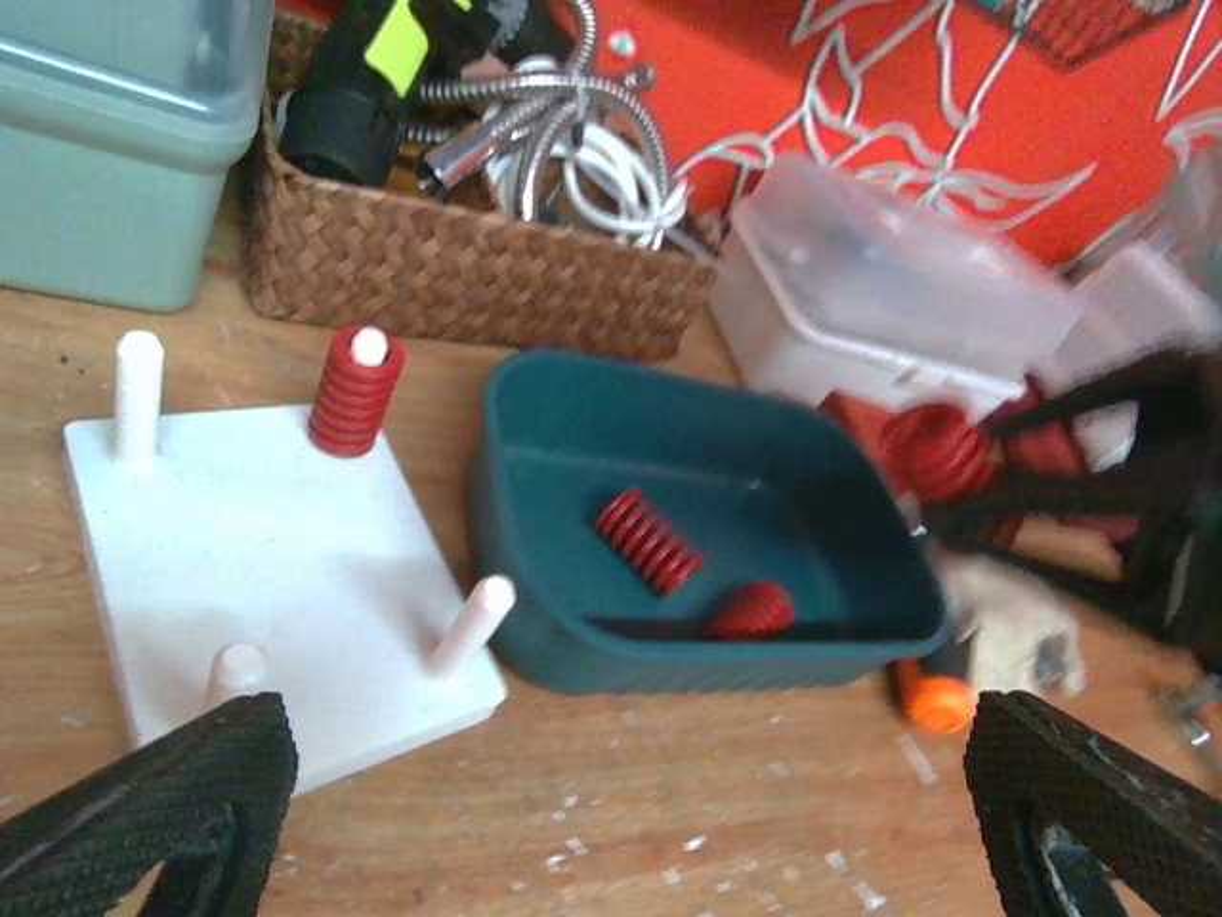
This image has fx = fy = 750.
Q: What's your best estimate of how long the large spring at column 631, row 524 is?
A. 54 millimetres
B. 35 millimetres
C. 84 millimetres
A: A
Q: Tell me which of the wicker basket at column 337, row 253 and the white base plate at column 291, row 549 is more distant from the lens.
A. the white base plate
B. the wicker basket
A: B
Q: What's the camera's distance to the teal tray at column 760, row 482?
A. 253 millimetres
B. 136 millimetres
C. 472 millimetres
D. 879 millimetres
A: C
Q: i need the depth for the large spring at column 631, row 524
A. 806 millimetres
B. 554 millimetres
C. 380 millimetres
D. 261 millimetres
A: C
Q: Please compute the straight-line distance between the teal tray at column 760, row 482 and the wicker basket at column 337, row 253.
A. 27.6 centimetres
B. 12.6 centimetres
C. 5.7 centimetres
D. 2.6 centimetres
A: A
